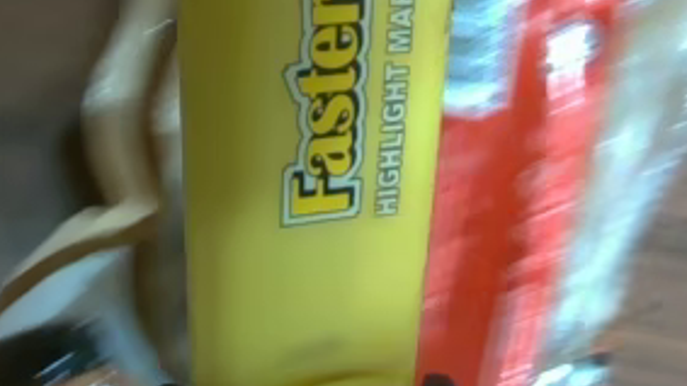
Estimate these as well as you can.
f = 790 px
From where the picture was taken, the spot at (42, 290) is about 142mm away.
The estimated distance from the spot at (253, 375) to the spot at (42, 290) is 82mm.
The depth of the spot at (273, 47) is 65mm.
In the depth comparison of the spot at (680, 268) and the spot at (40, 328), the closer one is the spot at (40, 328).
